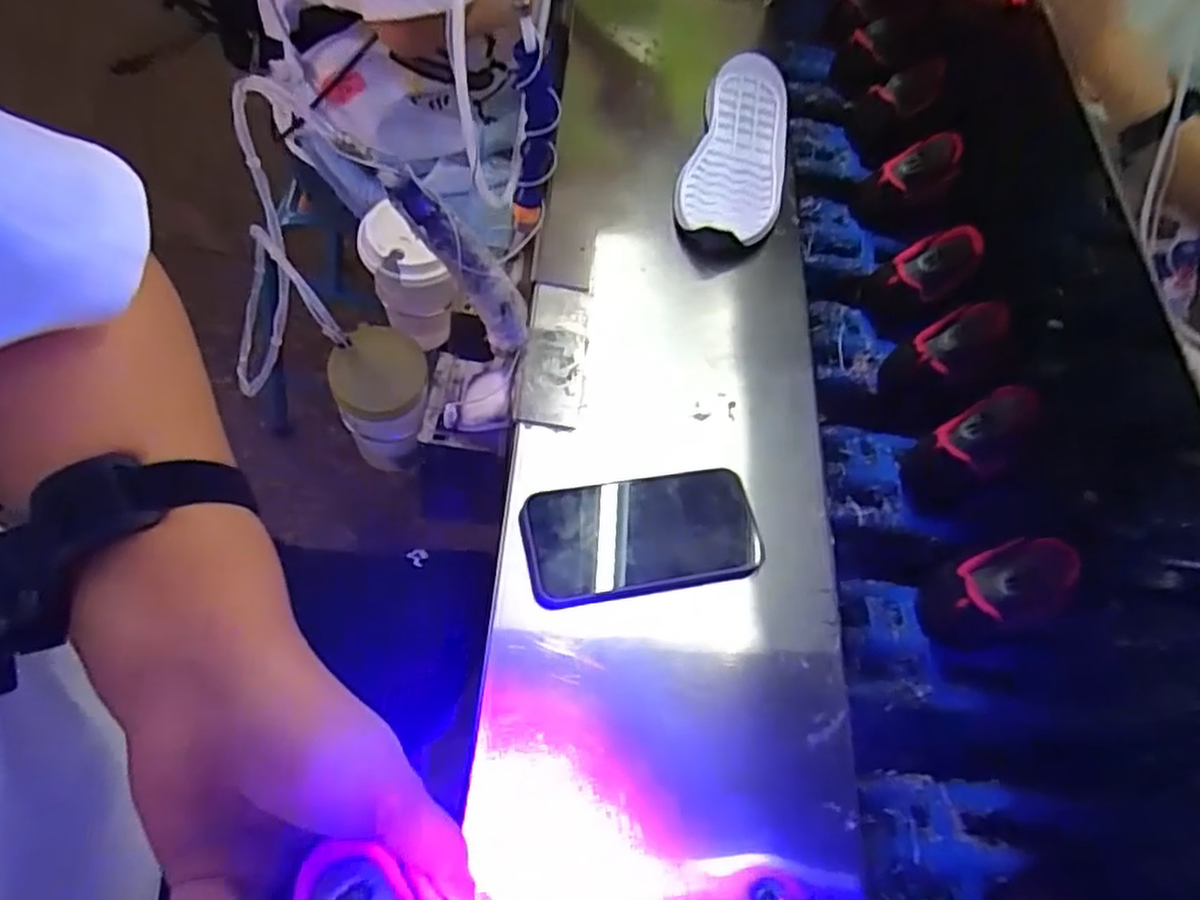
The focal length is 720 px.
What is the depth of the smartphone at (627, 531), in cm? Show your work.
Edges: (524, 551), (752, 512)
Actual size parallel to the image plane: about 16.1 cm
Size in the image = sqrt((752 - 524)^2 + (551 - 512)^2) = 231 px
Depth = focal length * actual size / size in the image = 720 * 16.1 / 231 = 50.2 cm
